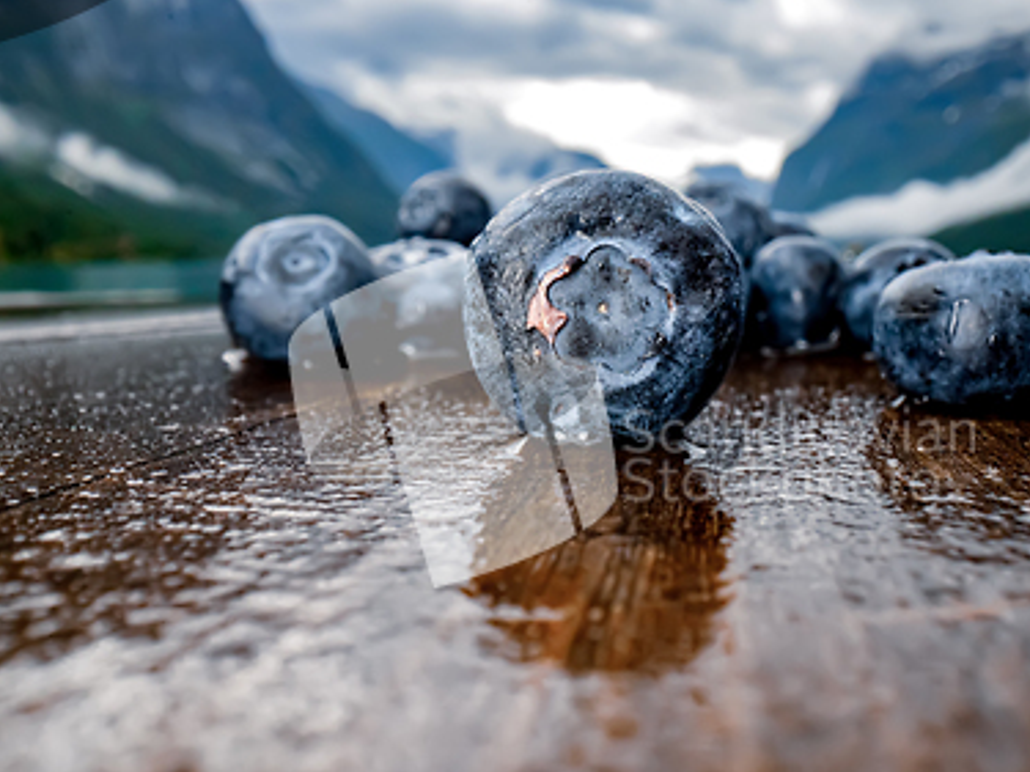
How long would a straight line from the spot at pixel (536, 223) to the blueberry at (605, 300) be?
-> 0.006 m.
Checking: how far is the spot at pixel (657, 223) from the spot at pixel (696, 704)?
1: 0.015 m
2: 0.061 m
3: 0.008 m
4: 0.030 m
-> 4: 0.030 m
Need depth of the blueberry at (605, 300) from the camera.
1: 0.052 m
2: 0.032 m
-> 1: 0.052 m
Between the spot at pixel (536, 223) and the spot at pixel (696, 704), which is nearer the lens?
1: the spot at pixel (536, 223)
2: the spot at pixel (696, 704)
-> 2: the spot at pixel (696, 704)
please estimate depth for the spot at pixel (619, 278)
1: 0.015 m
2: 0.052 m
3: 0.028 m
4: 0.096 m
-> 2: 0.052 m
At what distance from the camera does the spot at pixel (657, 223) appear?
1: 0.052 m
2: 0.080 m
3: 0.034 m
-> 1: 0.052 m
